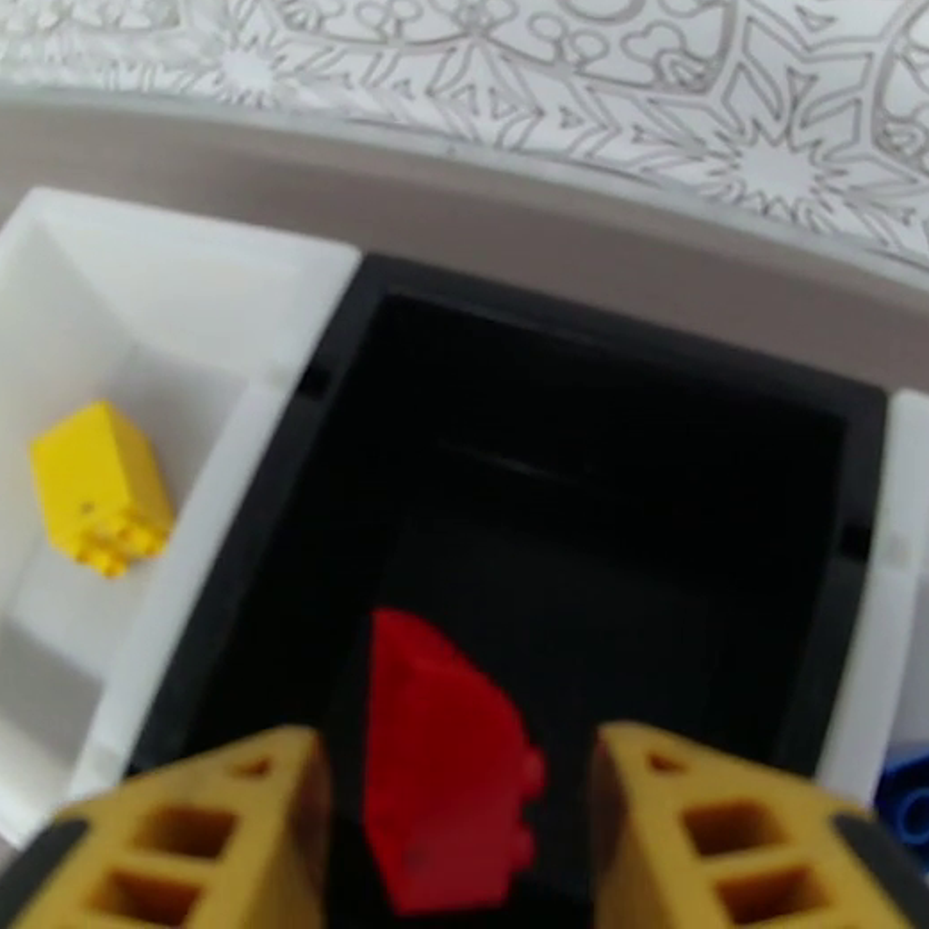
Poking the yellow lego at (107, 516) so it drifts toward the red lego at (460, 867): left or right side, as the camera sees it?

left

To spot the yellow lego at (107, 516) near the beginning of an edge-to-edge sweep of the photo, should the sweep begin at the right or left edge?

left

